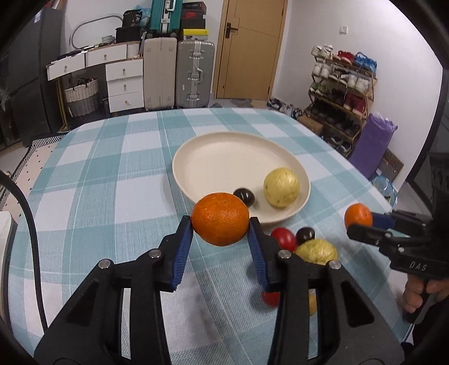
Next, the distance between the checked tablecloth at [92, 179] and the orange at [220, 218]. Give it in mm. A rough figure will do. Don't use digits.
two hundred twenty-six millimetres
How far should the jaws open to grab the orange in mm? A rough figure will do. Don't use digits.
thirty-seven millimetres
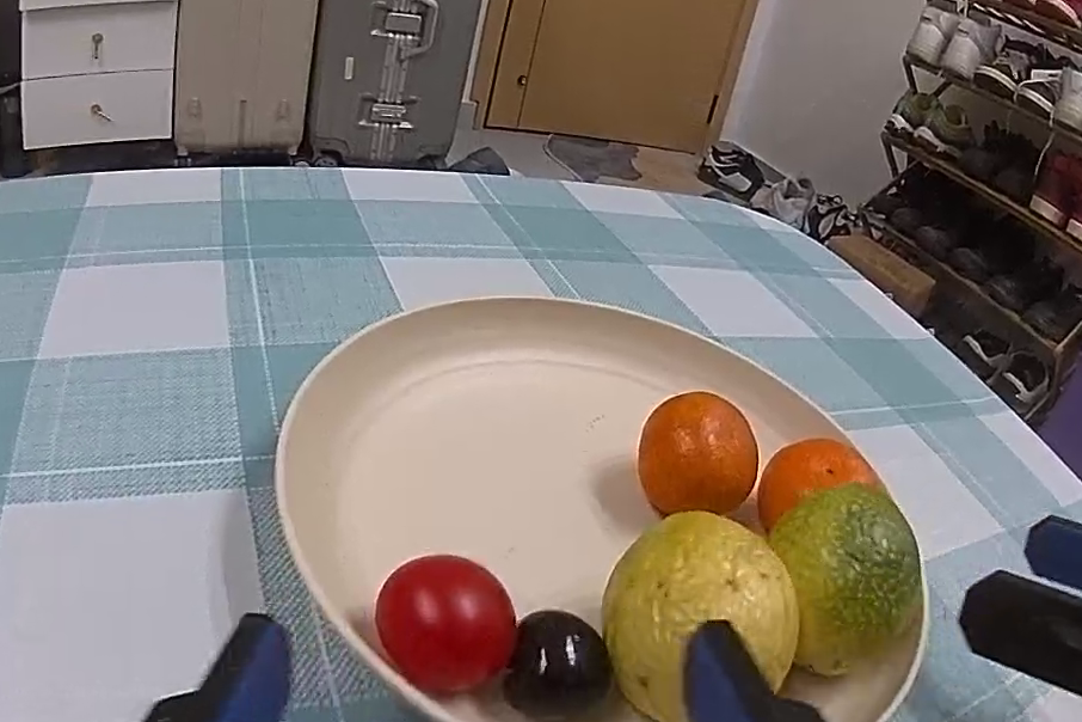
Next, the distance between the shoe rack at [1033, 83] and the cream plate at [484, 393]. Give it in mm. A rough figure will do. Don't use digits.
one thousand five hundred forty-nine millimetres
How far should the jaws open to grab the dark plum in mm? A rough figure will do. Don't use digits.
twenty-four millimetres
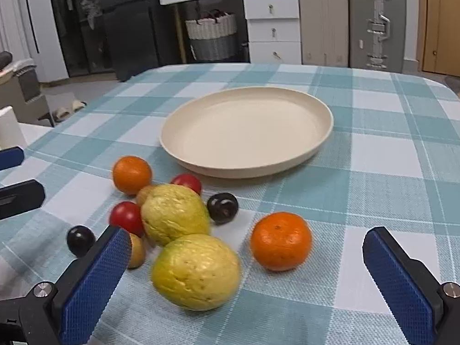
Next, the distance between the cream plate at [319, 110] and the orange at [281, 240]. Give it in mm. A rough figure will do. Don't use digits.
two hundred five millimetres
